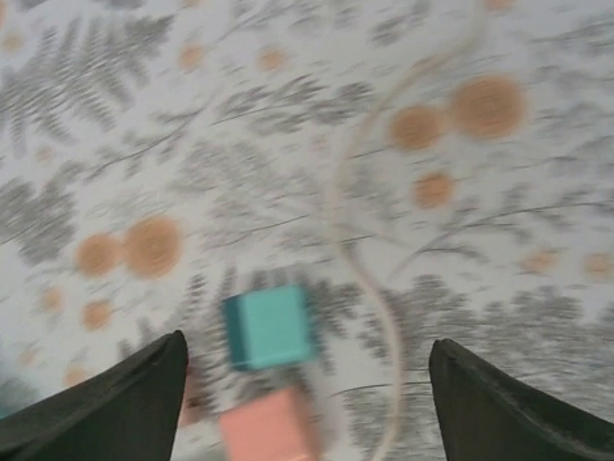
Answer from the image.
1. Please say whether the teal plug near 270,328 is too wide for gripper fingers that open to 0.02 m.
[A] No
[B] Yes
B
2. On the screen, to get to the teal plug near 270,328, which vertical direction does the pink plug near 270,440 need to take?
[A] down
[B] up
B
